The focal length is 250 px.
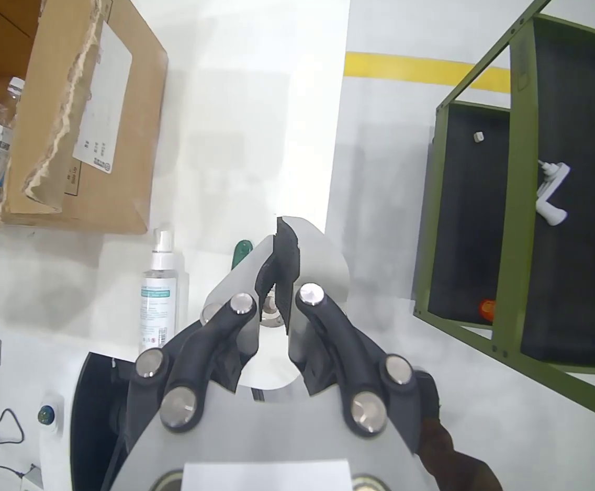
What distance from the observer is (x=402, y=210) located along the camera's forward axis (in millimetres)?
902

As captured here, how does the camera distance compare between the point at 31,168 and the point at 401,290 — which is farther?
the point at 401,290

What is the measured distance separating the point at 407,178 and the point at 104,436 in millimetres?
1196

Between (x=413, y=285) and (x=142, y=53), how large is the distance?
0.931 m

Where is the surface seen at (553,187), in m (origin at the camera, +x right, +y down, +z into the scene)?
(0.453, -0.102, 0.431)

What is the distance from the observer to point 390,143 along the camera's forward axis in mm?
907

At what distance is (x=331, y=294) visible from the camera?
0.305 feet

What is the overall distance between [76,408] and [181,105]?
72.3 cm

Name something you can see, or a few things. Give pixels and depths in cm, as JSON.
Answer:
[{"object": "spray bottle", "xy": [160, 289], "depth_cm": 25.8}]

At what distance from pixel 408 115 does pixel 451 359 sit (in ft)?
2.900

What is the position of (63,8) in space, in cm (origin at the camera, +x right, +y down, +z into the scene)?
(-16.7, -17.0, 14.3)

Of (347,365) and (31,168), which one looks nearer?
(347,365)

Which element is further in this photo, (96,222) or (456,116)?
(456,116)

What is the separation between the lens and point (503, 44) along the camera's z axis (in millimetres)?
493

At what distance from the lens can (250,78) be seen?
11.59 inches

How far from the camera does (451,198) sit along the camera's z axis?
764 millimetres

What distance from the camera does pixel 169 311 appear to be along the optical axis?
26.3 cm

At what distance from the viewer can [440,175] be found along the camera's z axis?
768mm
